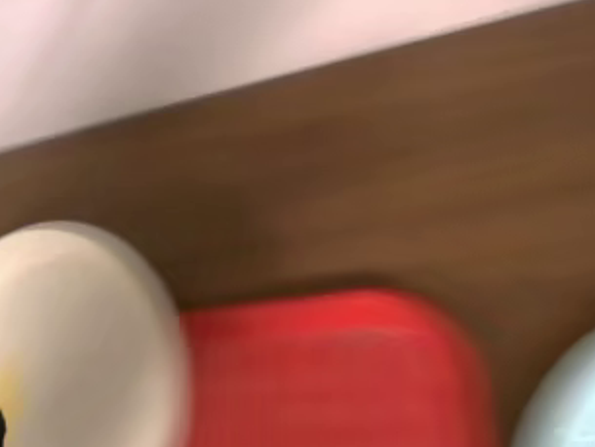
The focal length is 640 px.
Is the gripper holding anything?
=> The gripper can't be seen clearly enough to tell whether it's holding anything.
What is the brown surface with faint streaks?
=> a wooden-looking tabletop
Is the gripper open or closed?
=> Too little of the gripper is in view to tell whether it's open or closed.
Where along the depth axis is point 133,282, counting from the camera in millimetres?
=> around 348 mm
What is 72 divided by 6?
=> 72 divided by 6 is 12.
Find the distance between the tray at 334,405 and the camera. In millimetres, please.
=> around 309 mm
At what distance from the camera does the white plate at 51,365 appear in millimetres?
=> around 370 mm
